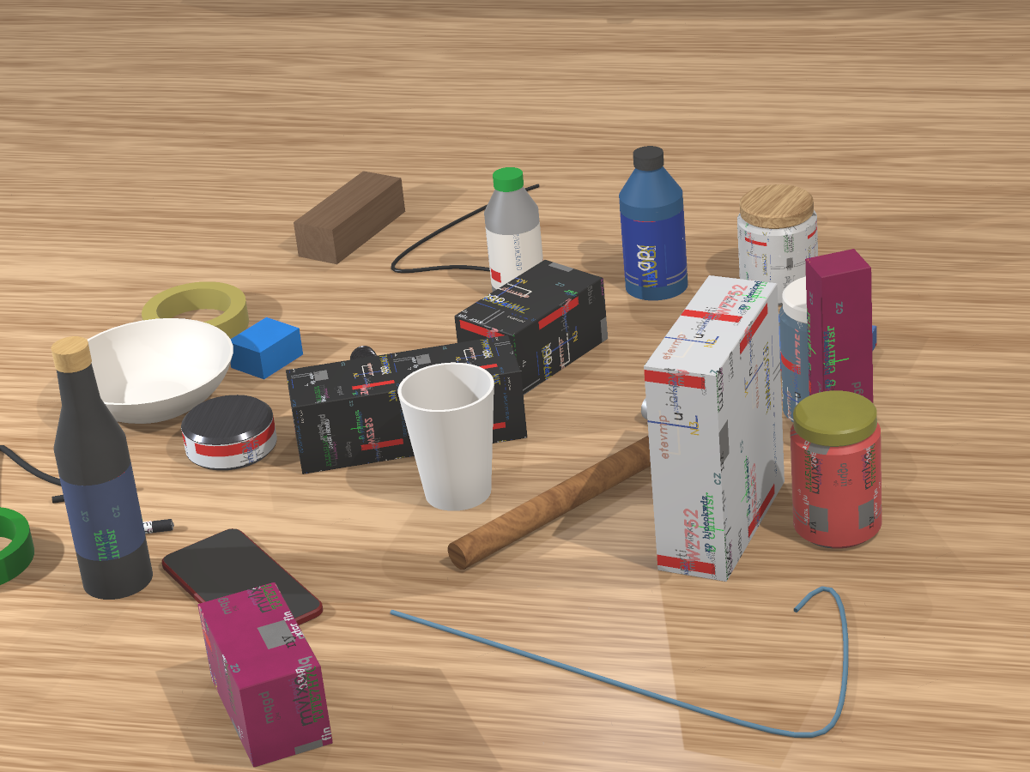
- What depth would a depth sensor at the camera report for the jar @ [836, 469], in centimetres? Just the number.
= 196
- Of the two, the cup @ [451, 431] and the block @ [349, 217], which is closest to the camera?
= cup
- Give me the depth of the can @ [228, 432]. In centimetres, please. Just the number.
= 219
- Which is the far one, the surface at [568, 83] or the surface at [1006, 394]?
= surface at [568, 83]
- Who's closer to the camera, the surface at [521, 145] or the surface at [859, 386]?
= surface at [859, 386]
- Taking depth into account, what's the distance between the can @ [228, 432] and the cup @ [451, 431], in centimetres? Just the number.
= 25
- Report the depth value at the surface at [415, 271]. In centimetres, please. Just the number.
= 251
